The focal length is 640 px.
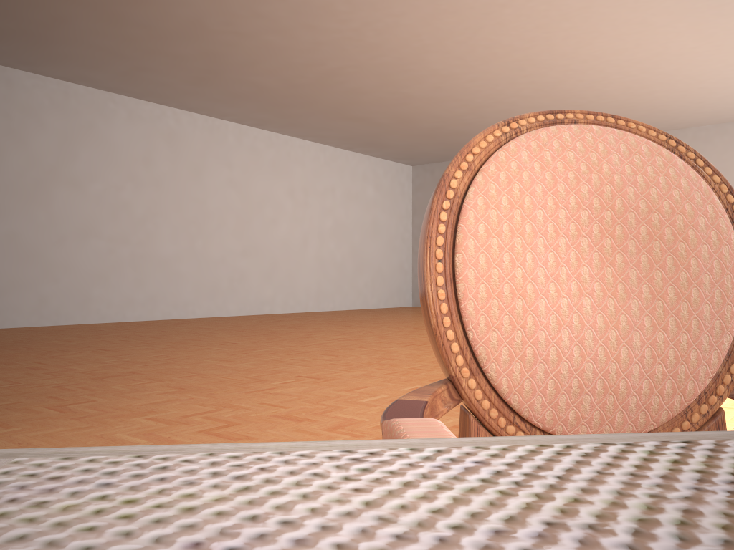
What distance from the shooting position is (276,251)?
46.1 ft

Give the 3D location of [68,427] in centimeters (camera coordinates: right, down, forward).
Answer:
(-147, 72, 313)

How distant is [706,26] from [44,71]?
9.55m

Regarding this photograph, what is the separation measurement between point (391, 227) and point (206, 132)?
625 cm

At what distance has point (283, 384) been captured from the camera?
4.43 metres

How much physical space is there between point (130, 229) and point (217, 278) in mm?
2096

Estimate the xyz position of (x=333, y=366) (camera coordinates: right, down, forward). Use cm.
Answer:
(-28, 71, 541)

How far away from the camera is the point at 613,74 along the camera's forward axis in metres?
10.0

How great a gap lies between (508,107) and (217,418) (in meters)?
10.1

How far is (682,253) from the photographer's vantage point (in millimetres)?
688

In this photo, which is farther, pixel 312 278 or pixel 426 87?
pixel 312 278

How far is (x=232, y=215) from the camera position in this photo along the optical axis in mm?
13099

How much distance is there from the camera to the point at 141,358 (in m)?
5.95

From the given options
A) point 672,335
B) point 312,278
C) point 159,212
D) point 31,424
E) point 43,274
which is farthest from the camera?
point 312,278

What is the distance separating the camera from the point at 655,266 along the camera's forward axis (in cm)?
69

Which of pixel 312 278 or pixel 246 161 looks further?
pixel 312 278

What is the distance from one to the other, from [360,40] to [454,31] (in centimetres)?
126

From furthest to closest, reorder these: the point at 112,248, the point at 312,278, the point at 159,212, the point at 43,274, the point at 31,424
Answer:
the point at 312,278
the point at 159,212
the point at 112,248
the point at 43,274
the point at 31,424

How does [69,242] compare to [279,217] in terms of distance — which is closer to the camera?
[69,242]

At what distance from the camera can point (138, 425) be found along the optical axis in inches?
126

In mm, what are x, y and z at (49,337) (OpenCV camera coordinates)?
(-4052, 702, 8120)

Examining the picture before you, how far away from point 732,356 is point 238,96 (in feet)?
37.4

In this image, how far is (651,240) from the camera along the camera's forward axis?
69 centimetres
